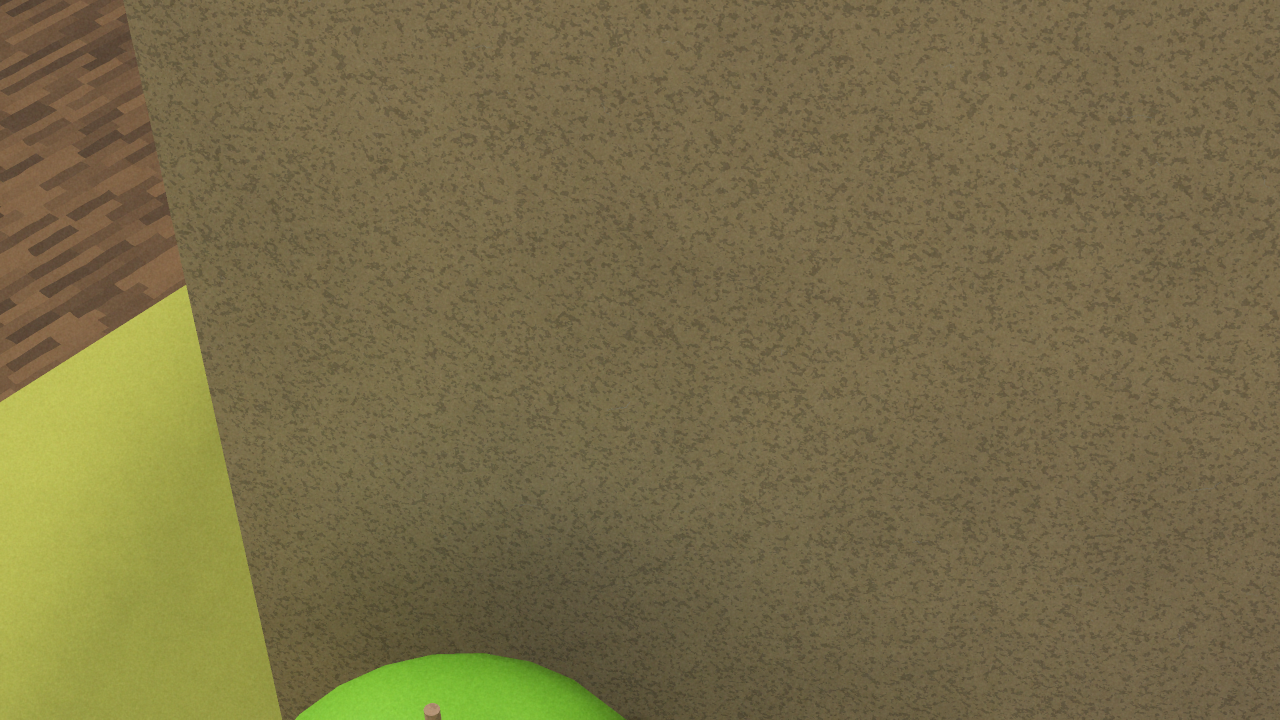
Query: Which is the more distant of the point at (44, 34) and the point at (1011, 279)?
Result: the point at (44, 34)
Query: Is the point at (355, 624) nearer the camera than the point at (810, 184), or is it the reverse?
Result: the point at (810, 184)
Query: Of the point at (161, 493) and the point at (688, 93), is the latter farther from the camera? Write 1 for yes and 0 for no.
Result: 0
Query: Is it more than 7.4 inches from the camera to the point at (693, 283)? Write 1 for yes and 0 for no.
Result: 1
